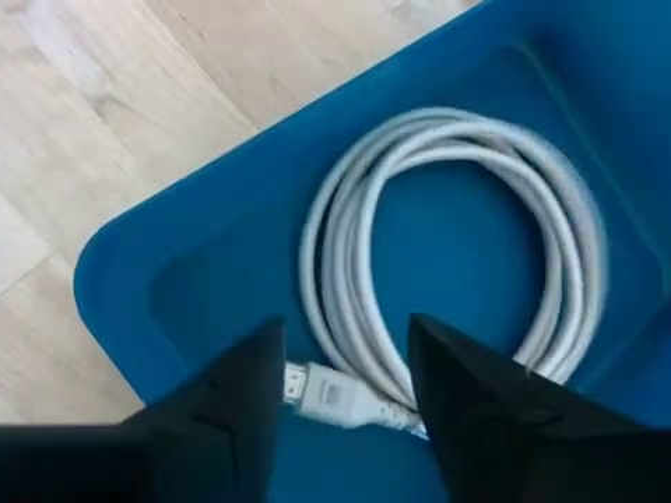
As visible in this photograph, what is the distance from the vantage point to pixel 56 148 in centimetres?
16.5

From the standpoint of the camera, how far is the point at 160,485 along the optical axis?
35 mm

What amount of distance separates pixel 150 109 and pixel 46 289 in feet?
0.267

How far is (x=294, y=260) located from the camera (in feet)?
0.623

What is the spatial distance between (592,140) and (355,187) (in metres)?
0.152

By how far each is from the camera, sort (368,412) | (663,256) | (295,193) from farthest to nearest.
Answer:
(663,256), (295,193), (368,412)

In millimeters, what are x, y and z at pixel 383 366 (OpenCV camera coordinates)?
(18, 43, 171)

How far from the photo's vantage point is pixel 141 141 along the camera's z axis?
0.177 meters

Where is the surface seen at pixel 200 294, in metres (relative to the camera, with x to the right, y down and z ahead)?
(-0.054, 0.017, 0.175)

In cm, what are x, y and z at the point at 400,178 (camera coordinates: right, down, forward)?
(3.0, -3.4, 21.4)

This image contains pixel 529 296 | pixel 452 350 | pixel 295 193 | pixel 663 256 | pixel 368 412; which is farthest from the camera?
pixel 663 256

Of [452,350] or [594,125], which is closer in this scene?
[452,350]

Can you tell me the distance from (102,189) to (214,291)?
5.9cm

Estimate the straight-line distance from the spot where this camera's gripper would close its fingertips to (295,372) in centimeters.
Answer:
6.5

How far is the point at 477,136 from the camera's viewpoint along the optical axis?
0.204m

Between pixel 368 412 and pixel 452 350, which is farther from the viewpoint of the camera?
pixel 368 412

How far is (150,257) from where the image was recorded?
16.1 cm

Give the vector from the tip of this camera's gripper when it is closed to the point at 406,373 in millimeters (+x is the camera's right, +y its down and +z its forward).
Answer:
(24, 26, 60)

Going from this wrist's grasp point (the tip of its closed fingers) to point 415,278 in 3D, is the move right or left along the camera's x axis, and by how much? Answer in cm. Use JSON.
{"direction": "right", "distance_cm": 3.4}

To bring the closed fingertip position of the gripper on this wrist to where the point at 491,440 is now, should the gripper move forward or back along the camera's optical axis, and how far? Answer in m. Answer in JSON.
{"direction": "back", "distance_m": 0.040}

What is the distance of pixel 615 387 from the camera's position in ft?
0.726

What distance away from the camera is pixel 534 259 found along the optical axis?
23.5cm

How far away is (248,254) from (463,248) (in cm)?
10.4

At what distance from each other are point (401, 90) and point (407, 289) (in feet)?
0.290

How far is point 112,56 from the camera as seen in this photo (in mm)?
177

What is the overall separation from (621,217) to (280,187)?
0.631 ft

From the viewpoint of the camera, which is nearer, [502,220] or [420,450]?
[420,450]
